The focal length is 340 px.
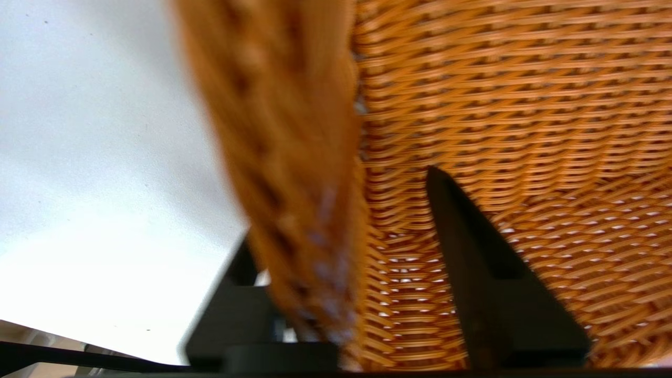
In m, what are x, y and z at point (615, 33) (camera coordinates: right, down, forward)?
(0.106, -0.062, 0.130)

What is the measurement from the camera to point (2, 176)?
127 mm

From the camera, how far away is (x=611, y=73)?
140 mm

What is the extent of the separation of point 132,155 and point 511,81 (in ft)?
0.505

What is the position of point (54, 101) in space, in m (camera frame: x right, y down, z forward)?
(-0.100, -0.032, 0.116)

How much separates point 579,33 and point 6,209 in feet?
0.773

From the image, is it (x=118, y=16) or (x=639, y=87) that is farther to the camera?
(x=639, y=87)

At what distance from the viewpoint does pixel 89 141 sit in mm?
127

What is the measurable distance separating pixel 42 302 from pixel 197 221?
90mm

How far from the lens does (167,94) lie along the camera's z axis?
12.4cm

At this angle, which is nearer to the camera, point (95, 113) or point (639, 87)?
point (95, 113)

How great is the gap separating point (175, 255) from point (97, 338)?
78 mm

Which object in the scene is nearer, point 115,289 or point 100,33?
point 100,33

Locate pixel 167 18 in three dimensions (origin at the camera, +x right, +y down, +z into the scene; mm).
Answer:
(-57, -57, 110)

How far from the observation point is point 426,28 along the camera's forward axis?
0.118m

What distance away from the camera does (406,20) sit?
11.6 cm

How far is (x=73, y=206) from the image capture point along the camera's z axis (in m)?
0.140

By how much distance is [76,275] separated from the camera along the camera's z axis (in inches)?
6.33

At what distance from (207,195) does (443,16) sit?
11.9cm

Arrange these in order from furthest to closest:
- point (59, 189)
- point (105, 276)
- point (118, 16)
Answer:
point (105, 276)
point (59, 189)
point (118, 16)

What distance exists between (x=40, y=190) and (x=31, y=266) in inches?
1.74

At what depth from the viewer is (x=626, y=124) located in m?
0.154

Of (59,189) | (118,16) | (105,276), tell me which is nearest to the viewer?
(118,16)
